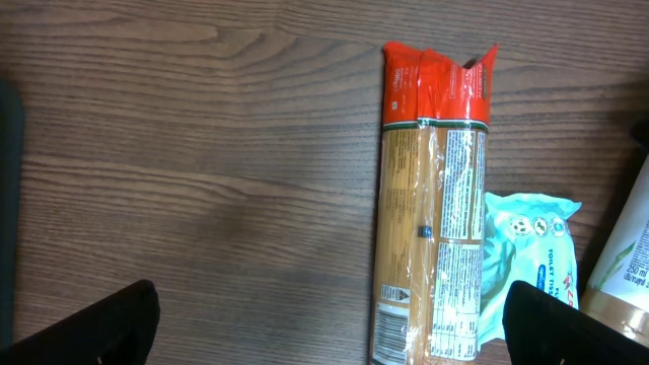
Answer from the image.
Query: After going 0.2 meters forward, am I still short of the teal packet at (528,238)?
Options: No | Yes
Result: No
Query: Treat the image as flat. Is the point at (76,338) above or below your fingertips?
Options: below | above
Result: below
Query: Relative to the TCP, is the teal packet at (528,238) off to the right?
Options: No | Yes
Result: Yes
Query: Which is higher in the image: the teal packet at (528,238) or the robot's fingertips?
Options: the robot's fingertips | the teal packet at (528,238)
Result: the teal packet at (528,238)
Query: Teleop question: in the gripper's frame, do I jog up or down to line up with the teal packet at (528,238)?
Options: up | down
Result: down
